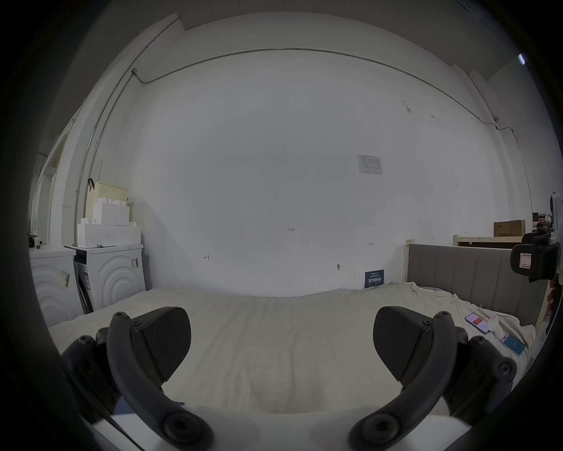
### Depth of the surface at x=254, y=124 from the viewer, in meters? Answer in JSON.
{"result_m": 1.211}

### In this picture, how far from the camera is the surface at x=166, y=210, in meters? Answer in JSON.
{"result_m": 1.193}

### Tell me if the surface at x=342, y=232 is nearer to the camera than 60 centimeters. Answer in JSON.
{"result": false}

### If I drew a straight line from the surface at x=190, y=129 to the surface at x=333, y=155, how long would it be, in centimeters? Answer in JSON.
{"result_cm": 130.5}

